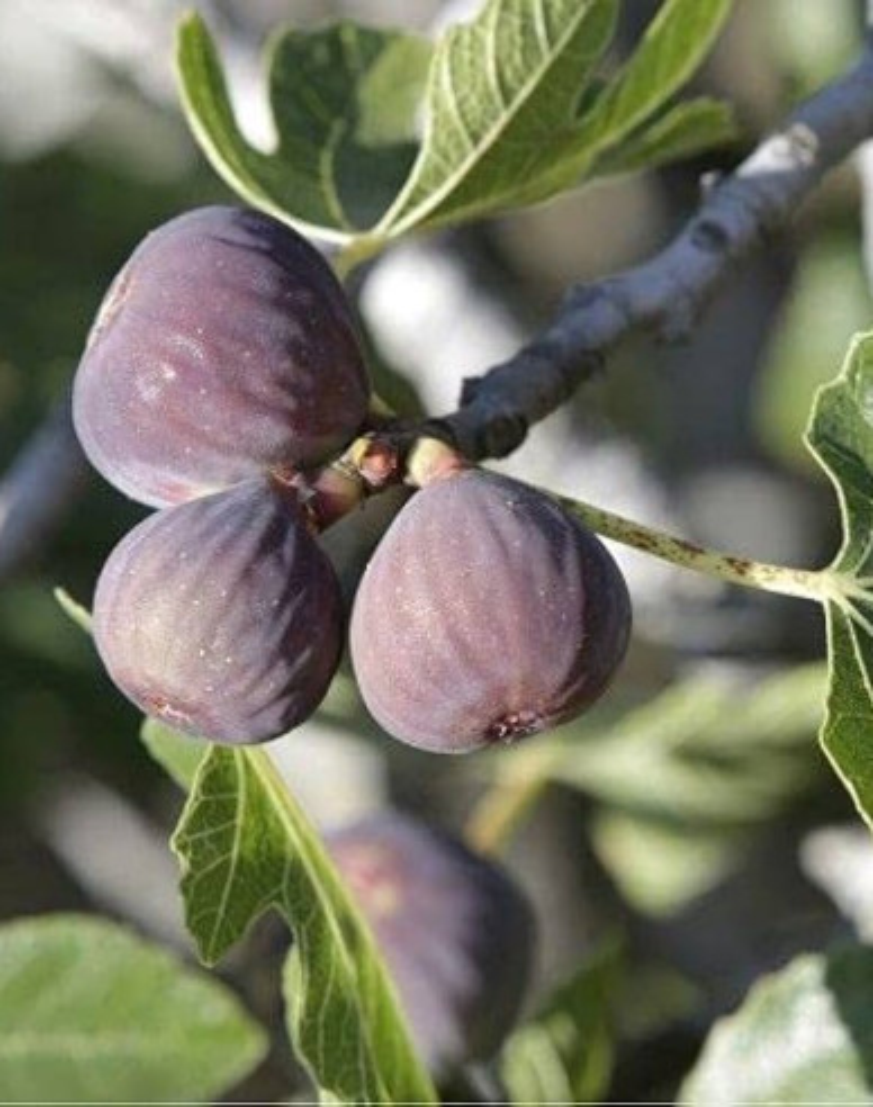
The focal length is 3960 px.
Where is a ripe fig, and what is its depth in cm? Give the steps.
Location: (217, 358)
Edges: (102, 473), (320, 257)
Size in pixels = sqrt((320 - 102)^2 + (473 - 257)^2) = 307 px
True size ≈ 4.9 cm
Depth = focal length * true size / size in pixels = 3960 * 4.9 / 307 = 63.2 cm
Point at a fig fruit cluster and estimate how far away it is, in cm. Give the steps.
Location: (250, 554)
Edges: (97, 316), (538, 730)
Size in pixels = sqrt((538 - 97)^2 + (730 - 316)^2) = 605 px
True size ≈ 9.4 cm
Depth = focal length * true size / size in pixels = 3960 * 9.4 / 605 = 61.5 cm
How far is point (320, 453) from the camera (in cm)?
63.2
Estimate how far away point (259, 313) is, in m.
0.625
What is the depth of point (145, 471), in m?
0.634
